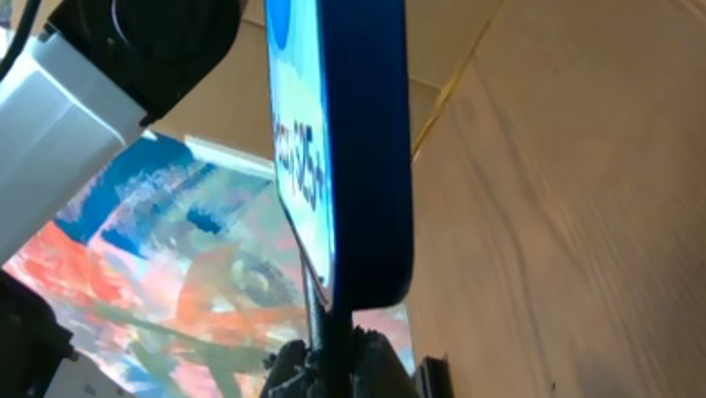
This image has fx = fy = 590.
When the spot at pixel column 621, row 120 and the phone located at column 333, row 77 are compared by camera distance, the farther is the spot at pixel column 621, row 120.
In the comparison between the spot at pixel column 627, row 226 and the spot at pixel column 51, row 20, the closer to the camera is the spot at pixel column 51, row 20.
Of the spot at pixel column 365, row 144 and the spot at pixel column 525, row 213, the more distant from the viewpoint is the spot at pixel column 525, row 213.
